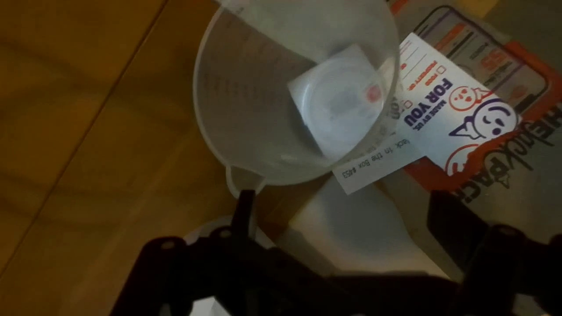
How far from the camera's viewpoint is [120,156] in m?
0.229

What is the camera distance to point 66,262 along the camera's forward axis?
270mm

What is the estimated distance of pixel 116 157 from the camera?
0.227 metres

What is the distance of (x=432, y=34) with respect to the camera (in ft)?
0.926

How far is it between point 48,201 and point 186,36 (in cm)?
14.5

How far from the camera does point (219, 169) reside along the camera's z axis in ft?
1.020

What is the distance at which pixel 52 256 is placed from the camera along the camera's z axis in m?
0.255

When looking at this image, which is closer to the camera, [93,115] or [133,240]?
[93,115]

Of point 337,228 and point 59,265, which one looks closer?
point 59,265

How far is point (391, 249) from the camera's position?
1.205 ft

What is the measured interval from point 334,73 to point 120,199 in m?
0.213

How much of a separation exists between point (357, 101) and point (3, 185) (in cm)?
26.5

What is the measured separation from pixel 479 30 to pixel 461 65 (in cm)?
3.1

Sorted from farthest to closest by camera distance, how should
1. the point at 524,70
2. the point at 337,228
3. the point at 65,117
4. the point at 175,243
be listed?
the point at 337,228 > the point at 524,70 > the point at 65,117 > the point at 175,243

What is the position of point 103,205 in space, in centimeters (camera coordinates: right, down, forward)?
(-14.0, 3.5, 25.1)

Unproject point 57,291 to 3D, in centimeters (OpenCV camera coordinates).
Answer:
(-20.2, 11.7, 28.9)

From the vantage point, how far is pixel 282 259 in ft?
0.307

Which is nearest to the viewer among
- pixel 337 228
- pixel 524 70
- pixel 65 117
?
pixel 65 117

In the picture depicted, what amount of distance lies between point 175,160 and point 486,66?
26.7cm

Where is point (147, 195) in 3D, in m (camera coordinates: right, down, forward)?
(-0.115, 0.030, 0.274)

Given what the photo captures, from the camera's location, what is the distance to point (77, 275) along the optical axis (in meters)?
0.291

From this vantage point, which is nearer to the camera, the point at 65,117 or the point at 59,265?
the point at 65,117

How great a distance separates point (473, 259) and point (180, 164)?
0.230 meters
